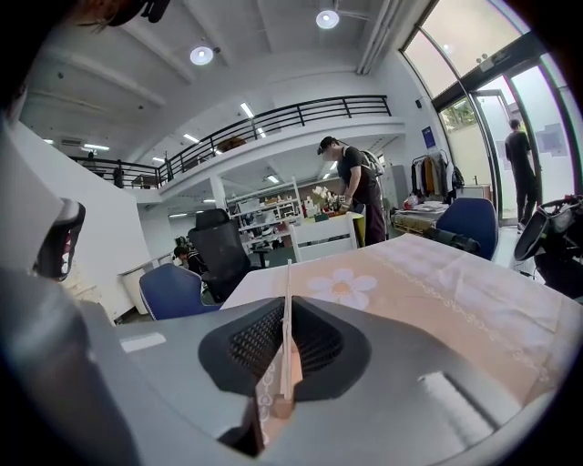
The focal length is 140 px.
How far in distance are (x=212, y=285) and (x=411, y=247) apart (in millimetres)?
1199

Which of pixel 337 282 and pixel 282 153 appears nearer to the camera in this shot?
pixel 337 282

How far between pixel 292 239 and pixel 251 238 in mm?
3206

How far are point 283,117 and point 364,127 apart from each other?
2088 millimetres

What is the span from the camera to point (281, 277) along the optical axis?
1.483 feet

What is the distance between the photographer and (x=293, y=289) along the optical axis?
0.363m

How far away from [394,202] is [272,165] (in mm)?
3834

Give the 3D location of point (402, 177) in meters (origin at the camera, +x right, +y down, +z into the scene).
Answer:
(3.199, -1.549, 3.201)

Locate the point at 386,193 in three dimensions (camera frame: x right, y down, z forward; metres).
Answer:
(3.030, -1.183, 3.798)

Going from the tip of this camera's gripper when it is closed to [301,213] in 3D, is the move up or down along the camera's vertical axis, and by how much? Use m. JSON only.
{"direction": "up", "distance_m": 0.474}

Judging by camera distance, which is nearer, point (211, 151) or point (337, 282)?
point (337, 282)

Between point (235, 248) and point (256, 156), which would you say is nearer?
point (235, 248)

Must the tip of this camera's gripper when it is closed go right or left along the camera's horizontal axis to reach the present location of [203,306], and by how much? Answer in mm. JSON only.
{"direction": "left", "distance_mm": 605}

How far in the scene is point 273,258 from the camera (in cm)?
311.7

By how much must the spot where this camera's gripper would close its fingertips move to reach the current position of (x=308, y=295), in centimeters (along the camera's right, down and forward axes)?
(4.9, 11.0, 21.8)

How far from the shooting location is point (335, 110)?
284.1 centimetres

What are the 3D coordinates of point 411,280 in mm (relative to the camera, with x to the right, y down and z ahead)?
(279, 118, 250)

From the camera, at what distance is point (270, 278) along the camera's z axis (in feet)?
1.521

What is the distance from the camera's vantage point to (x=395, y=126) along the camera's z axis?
101.01 inches

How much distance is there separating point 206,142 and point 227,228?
154.17 inches

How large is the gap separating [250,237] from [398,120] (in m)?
5.159

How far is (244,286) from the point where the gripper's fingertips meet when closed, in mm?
391

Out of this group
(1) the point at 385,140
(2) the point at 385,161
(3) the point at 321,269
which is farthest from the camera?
(2) the point at 385,161

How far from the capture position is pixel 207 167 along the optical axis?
10.362 ft

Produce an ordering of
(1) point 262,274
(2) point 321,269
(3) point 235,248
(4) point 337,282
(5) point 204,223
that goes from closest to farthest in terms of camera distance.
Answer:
(4) point 337,282, (2) point 321,269, (1) point 262,274, (5) point 204,223, (3) point 235,248

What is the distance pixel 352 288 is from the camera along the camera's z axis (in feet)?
0.989

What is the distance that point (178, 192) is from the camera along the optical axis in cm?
350.6
